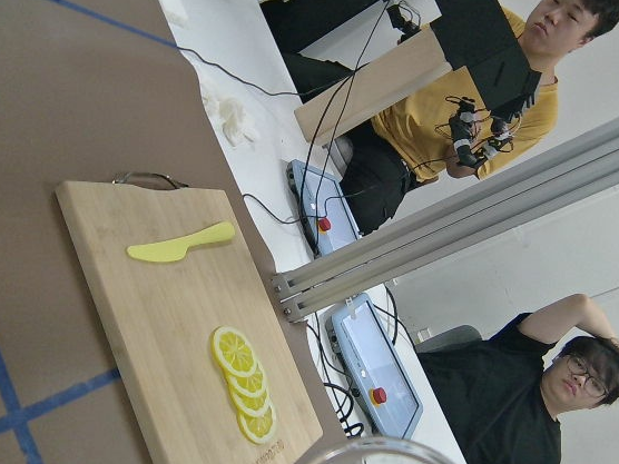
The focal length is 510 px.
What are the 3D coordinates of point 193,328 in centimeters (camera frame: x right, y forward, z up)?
(-11.4, 50.9, -9.5)

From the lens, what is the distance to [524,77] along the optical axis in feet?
3.633

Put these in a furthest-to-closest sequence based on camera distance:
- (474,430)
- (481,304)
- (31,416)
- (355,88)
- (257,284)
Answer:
(481,304), (474,430), (355,88), (257,284), (31,416)

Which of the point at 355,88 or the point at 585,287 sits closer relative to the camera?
the point at 355,88

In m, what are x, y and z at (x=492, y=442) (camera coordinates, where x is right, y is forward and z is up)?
(0.519, 1.431, -0.597)

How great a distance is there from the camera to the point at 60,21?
1.860 ft

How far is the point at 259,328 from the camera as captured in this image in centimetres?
60.1

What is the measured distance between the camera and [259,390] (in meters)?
0.534

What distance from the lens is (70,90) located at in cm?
53.6

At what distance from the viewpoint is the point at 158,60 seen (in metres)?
0.700

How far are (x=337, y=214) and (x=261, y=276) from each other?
576mm

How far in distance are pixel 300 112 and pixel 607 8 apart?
2.699 feet

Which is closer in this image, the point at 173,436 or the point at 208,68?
the point at 173,436

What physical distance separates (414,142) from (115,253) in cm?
132.2

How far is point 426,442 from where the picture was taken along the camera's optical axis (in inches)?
45.69

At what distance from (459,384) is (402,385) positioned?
45.7cm

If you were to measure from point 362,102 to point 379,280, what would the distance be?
74.8 centimetres

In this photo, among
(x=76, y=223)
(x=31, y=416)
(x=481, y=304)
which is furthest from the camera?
(x=481, y=304)

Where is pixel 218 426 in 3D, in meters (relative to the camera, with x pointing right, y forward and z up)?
(-0.085, 0.481, -0.182)

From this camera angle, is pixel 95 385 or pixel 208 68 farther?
pixel 208 68

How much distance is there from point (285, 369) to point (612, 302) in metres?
2.089

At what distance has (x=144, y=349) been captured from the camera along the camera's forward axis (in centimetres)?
44.7

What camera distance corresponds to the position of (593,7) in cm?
129.2
